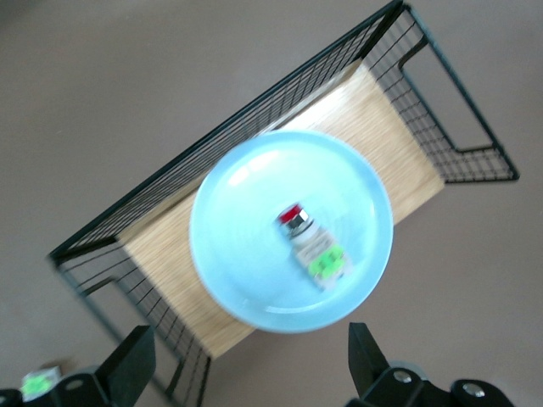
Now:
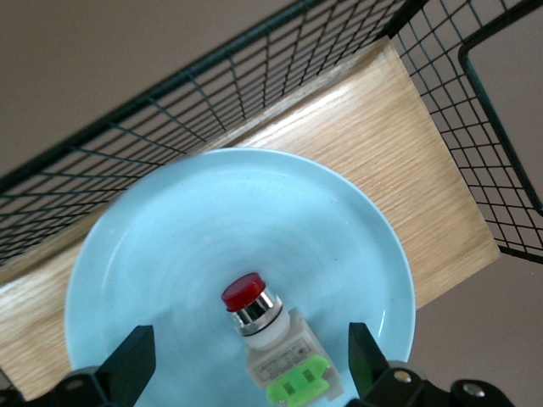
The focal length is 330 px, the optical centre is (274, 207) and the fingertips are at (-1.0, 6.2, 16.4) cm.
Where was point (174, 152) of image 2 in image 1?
[243, 137]
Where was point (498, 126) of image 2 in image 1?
[425, 103]
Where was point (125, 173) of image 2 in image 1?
[219, 149]
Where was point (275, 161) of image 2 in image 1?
[302, 137]
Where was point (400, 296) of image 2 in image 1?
[382, 212]
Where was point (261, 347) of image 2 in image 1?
[303, 242]
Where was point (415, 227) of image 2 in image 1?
[389, 171]
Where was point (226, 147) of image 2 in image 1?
[273, 131]
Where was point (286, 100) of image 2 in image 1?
[303, 102]
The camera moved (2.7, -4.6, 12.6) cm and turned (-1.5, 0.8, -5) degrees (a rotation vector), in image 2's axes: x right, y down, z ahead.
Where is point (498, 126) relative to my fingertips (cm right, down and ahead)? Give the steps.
Match in image 1: (425, 103)
Lens distortion: small
With the camera's turn undone = (425, 103) rotated by (1.5, -0.8, 5) degrees = (430, 108)
Shift in x = 430 - 498 = -68 px
Pixels from centre = 430 - 274 = 156 px
Depth = (focal length * move right - pixels from centre * move ahead) / shift = (330 * 2.7 - 156 * 12.6) / (-68) = (891 - 1965.6) / (-68) = -1074.6 / (-68) = 15.8 cm
Right of the camera = (x - centre x) * depth / focal length = (498 - 274) * 15.8 / 330 = 10.7 cm
Down from the camera = (y - centre y) * depth / focal length = (126 - 207) * 15.8 / 330 = -3.9 cm
From the fingertips = (right, down, depth) - fingertips = (10.7, -3.9, 15.8) - (-1.0, 6.2, 16.4) = (11.7, -10.1, -0.6) cm
Between the fingers? no
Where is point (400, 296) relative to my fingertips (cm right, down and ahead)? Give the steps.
Match in image 1: (382, 212)
Lens distortion: small
With the camera's turn undone = (382, 212) rotated by (1.5, -0.8, 5) degrees = (376, 213)
Shift in y = 213 - 296 = -83 px
Pixels from centre = 213 - 207 = 6 px
Depth = (focal length * move down - pixels from centre * move ahead) / shift = (330 * (-4.6) - 6 * 12.6) / (-83) = (-1518 - 75.6) / (-83) = -1593.6 / (-83) = 19.2 cm
Right of the camera = (x - centre x) * depth / focal length = (400 - 274) * 19.2 / 330 = 7.3 cm
Down from the camera = (y - centre y) * depth / focal length = (296 - 207) * 19.2 / 330 = 5.2 cm
From the fingertips = (right, down, depth) - fingertips = (7.3, 5.2, 19.2) - (-1.0, 6.2, 16.4) = (8.3, -1.0, 2.8) cm
Between the fingers? no
